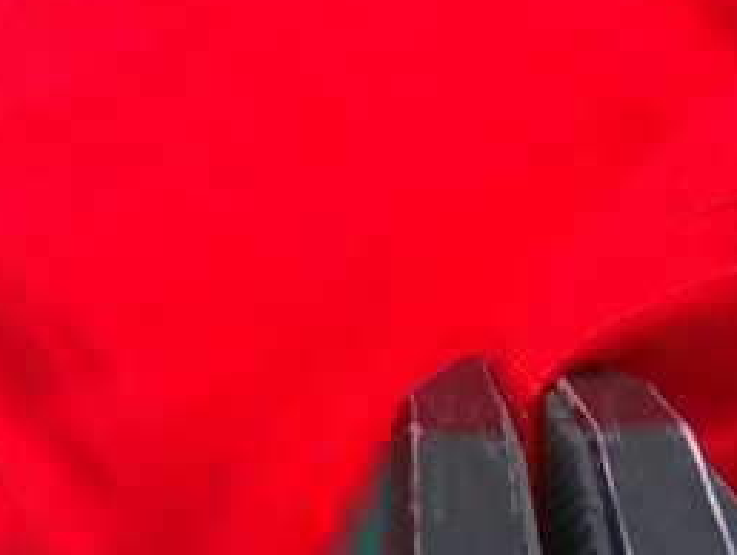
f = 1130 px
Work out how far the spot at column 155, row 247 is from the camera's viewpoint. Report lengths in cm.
16.3 centimetres

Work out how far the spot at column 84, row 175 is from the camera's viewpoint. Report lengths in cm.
17.2 centimetres

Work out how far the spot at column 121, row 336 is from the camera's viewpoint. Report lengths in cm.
15.3 centimetres

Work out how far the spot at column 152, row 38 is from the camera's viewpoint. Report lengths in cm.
18.6 centimetres

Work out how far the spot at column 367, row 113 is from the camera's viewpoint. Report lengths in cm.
17.4 centimetres

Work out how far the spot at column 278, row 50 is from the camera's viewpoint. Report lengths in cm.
18.3 centimetres

